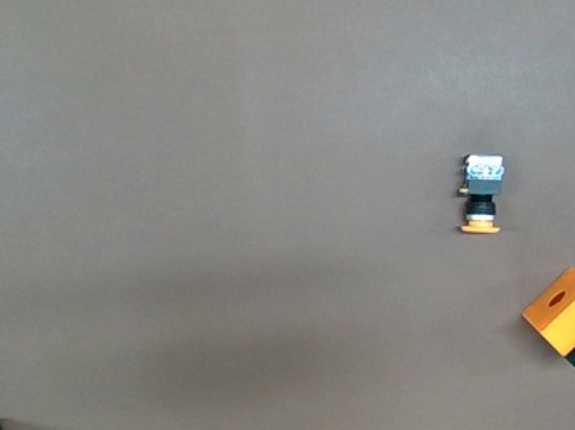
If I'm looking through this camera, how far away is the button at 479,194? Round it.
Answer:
~60 centimeters
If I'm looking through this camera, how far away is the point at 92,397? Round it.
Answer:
~70 centimeters
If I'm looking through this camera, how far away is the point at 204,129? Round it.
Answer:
~65 centimeters
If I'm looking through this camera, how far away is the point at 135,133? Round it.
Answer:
~66 centimeters
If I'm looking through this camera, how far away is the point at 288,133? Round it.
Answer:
~64 centimeters
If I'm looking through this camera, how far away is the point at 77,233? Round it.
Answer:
~68 centimeters
